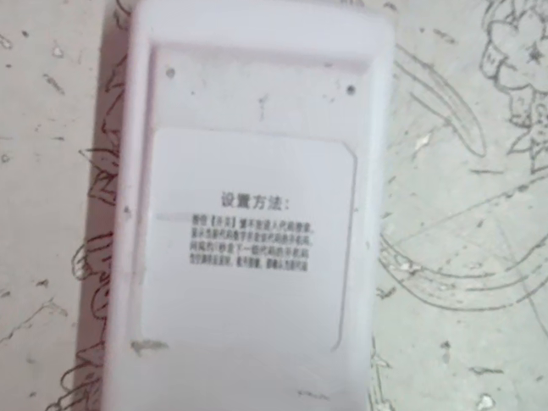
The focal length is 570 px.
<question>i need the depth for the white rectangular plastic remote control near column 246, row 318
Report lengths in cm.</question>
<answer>I'd estimate 11.7 cm.</answer>
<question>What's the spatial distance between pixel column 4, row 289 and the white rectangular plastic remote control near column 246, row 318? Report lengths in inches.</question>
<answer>2.2 in</answer>
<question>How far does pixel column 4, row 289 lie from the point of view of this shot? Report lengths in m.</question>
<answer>It's roughly 0.125 m from the lens.</answer>
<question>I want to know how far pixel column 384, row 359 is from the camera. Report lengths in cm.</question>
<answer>The depth is 13.8 cm.</answer>
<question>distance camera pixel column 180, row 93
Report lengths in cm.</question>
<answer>11.2 cm, roughly.</answer>
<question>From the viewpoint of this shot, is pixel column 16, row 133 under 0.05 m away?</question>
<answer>No.</answer>
